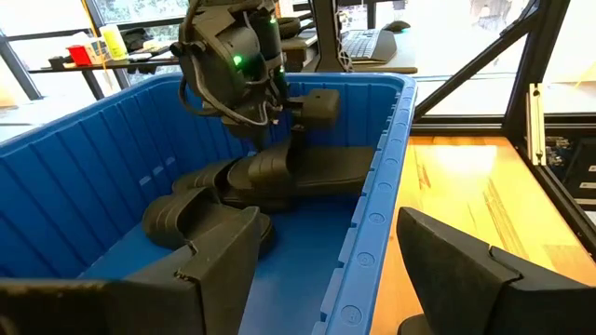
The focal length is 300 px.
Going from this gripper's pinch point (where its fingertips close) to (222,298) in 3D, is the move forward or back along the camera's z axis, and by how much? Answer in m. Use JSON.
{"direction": "back", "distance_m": 0.039}

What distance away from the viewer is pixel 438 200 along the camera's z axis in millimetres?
489

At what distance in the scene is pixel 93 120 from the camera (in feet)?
1.190

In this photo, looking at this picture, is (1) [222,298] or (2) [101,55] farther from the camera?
(2) [101,55]

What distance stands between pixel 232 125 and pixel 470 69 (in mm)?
495

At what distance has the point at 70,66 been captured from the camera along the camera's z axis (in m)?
2.162

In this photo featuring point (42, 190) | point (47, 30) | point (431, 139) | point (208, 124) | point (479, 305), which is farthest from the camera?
point (47, 30)

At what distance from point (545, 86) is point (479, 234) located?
35.2 cm

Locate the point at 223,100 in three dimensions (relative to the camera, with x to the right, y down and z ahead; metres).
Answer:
(-0.072, -0.066, 0.282)

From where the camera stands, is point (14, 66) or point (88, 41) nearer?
point (88, 41)

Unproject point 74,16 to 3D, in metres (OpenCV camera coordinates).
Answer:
(-2.623, -1.795, 3.460)

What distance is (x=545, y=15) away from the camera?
497 mm

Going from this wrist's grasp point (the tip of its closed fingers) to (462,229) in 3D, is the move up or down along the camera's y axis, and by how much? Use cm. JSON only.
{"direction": "down", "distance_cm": 6.5}

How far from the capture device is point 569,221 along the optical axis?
16.88 inches

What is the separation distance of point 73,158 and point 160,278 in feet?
1.222

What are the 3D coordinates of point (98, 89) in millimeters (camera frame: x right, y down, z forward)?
(-1822, -729, 2684)

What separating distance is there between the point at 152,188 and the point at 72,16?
427.3 centimetres

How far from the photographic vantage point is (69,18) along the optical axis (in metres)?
3.473

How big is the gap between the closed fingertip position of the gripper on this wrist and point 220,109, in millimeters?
212

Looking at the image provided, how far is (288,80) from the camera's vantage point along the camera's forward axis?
0.391 m

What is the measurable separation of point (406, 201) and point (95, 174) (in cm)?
45.2

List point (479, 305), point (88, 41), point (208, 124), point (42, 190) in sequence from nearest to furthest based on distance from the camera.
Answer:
point (479, 305) → point (42, 190) → point (208, 124) → point (88, 41)

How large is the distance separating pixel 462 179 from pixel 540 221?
0.130m

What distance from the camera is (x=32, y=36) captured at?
3552 mm

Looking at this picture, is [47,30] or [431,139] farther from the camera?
[47,30]

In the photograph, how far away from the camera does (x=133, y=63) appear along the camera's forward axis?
2.013 meters

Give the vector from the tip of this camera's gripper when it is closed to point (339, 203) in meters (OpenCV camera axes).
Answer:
(0.041, 0.024, 0.289)
